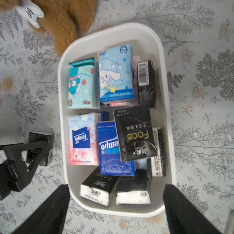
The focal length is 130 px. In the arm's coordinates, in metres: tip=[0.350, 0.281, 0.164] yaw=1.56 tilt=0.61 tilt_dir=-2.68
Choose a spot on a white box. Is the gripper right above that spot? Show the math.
White box: at (163, 97)
Going straight down, the gripper lands at: (139, 158)
Offset right in the image ≈ 0.036 m
Offset up in the image ≈ 0.079 m
Image right, in the arm's axes = (cos(yaw), sin(yaw)) = (cos(1.56), sin(1.56)) = (0.011, 1.000)
Image up, in the arm's axes = (-sin(yaw), cos(yaw)) = (-1.000, 0.011)
Move = offset right × image right + offset up × image up = 0.036 × (0.011, 1.000) + 0.079 × (-1.000, 0.011) = (-0.079, 0.037) m
Target = tip + move = (0.350, 0.281) + (-0.079, 0.037) = (0.271, 0.318) m
Distance to move = √((-0.079)² + 0.037²) = 0.087 m
Lined up (within 0.02 m)? 0.087 ≥ 0.02, so no
